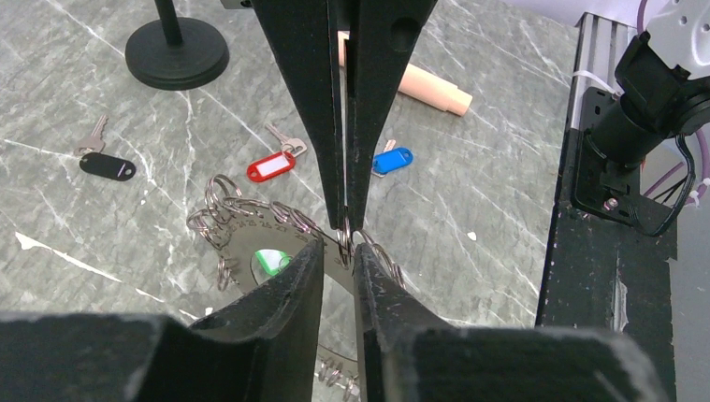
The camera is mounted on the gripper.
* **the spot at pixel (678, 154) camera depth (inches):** 19.1
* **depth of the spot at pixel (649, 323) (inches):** 14.1
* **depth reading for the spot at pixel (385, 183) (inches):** 16.1
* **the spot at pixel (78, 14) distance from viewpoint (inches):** 18.9
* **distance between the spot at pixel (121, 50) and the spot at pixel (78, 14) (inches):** 3.4
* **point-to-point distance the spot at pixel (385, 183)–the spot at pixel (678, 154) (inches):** 14.6
